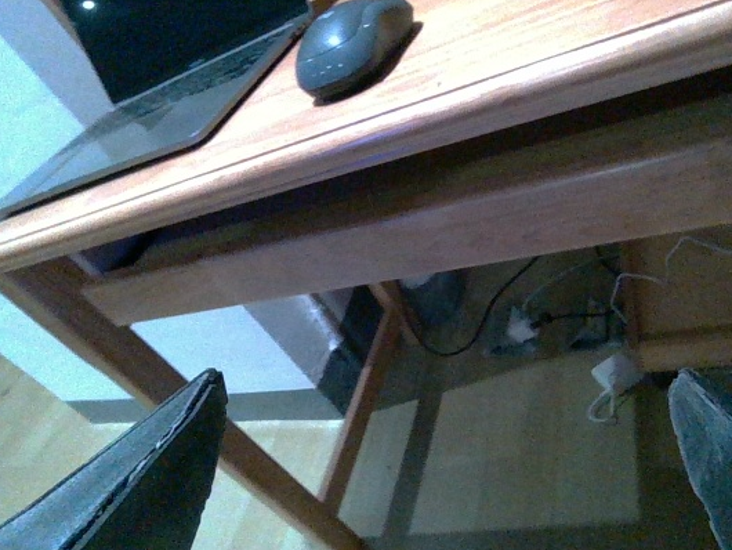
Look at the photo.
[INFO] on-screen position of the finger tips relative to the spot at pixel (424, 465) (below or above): above
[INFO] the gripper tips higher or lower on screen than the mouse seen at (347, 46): lower
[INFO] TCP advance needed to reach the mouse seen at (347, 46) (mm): 253
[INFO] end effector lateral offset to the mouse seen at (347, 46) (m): 0.039 to the left
